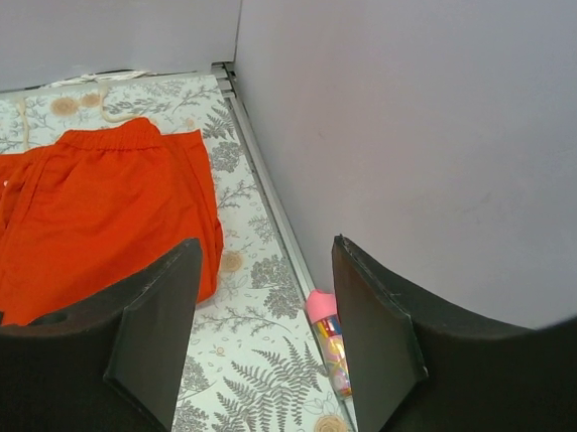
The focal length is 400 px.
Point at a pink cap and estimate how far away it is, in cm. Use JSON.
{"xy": [320, 303], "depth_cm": 51.1}
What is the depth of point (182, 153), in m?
0.590
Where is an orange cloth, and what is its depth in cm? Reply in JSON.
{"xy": [78, 212], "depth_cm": 48.7}
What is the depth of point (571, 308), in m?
0.235
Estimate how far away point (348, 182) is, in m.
0.443
